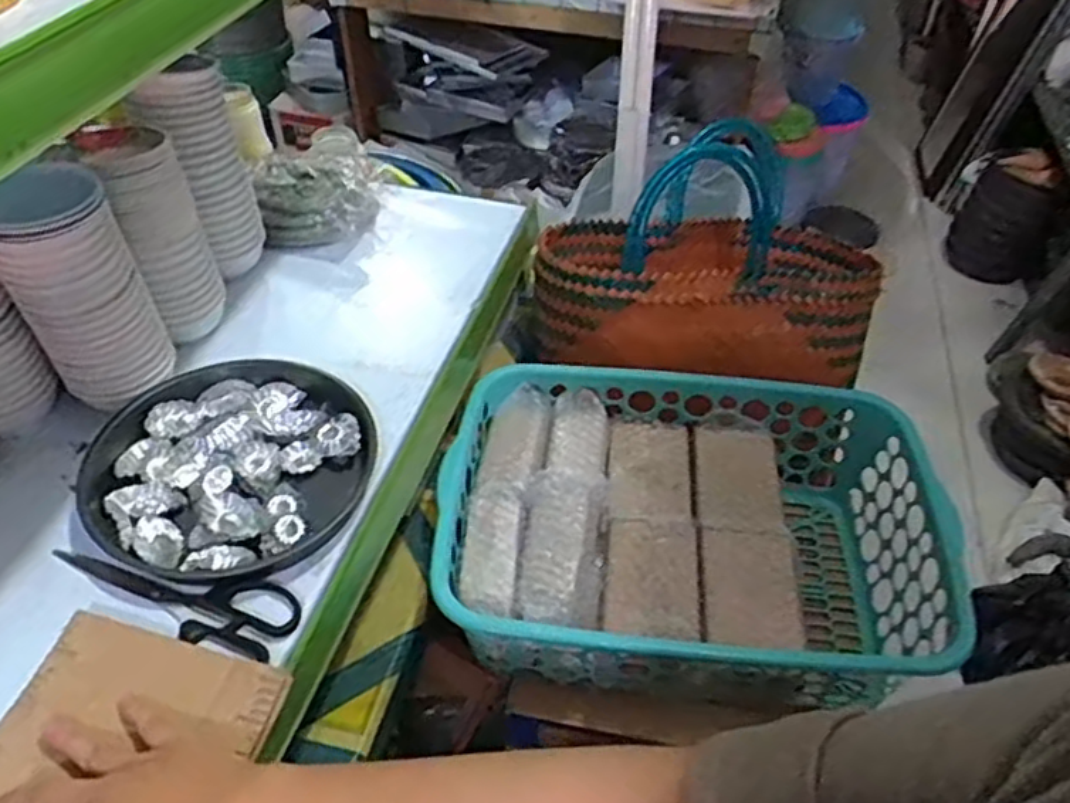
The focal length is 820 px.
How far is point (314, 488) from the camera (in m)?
0.64
